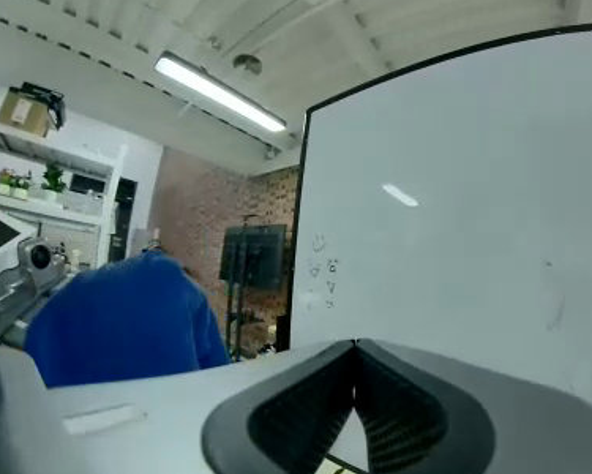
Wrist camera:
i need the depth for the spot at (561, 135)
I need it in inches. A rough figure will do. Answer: Approx. 8in.
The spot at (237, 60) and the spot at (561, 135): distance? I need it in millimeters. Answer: Approx. 1655mm.
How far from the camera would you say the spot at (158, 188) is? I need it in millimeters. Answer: Approx. 3868mm.
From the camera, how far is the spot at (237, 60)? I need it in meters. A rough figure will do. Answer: Approx. 1.32m.
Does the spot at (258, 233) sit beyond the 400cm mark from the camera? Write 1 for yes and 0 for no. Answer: 0
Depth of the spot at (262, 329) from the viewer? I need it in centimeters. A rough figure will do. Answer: Approx. 227cm.
